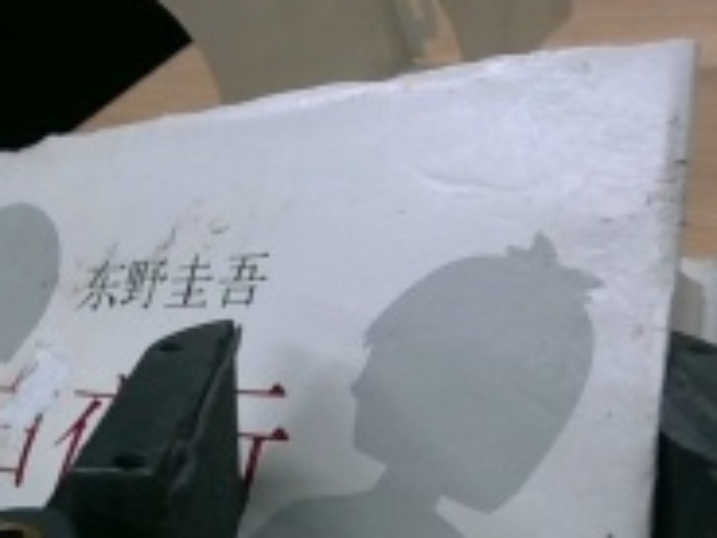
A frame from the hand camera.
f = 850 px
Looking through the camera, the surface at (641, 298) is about 9.3 centimetres away.
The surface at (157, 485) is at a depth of 6.8 centimetres.
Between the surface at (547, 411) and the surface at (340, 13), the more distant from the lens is the surface at (340, 13).
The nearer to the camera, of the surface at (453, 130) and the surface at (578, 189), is the surface at (578, 189).
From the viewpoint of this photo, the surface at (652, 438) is 8.4 centimetres away.
